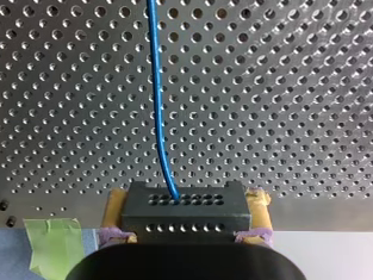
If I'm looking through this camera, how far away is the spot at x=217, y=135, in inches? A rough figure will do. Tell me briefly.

Around 15 inches.

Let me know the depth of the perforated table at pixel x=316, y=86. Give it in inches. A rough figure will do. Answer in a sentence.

It's roughly 14 inches from the lens.

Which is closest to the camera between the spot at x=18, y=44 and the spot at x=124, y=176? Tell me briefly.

The spot at x=18, y=44, by the look of it.

